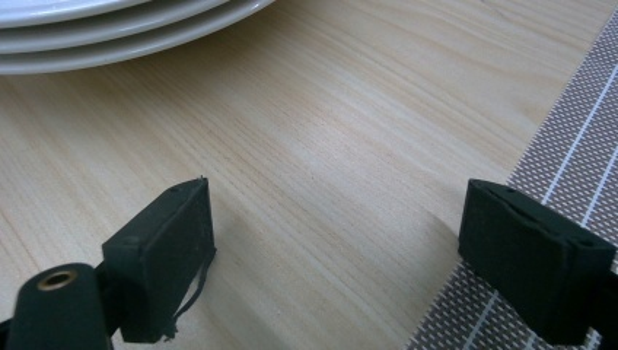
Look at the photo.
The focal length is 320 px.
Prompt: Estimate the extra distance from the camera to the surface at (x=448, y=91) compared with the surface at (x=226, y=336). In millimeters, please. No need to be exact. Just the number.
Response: 44

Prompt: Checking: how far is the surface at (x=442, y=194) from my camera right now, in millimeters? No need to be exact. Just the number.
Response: 110

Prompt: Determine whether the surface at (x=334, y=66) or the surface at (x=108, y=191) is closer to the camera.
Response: surface at (x=108, y=191)

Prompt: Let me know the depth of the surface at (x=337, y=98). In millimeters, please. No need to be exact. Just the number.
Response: 132

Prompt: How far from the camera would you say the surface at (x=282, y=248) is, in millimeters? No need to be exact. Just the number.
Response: 102

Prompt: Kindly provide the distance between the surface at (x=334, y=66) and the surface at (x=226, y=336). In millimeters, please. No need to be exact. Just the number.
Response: 113

